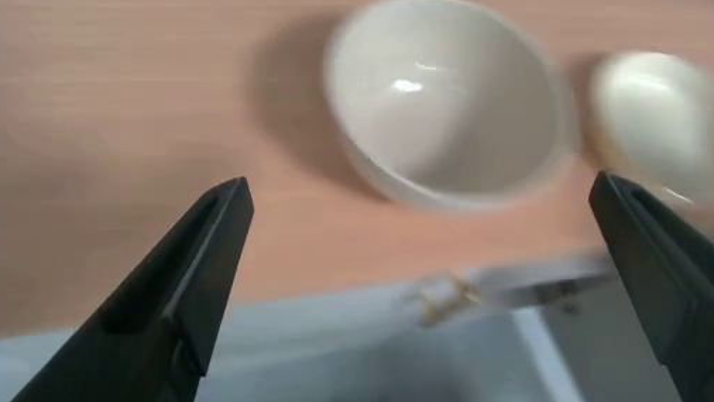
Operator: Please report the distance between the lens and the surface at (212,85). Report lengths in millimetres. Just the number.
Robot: 295
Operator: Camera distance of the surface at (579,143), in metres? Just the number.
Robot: 0.327
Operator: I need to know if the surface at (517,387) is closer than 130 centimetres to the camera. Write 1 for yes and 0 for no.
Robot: 1
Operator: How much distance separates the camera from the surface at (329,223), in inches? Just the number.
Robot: 10.5
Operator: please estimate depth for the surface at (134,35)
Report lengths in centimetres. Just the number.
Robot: 30.2
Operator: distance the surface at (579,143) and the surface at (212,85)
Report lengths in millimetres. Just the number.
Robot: 257
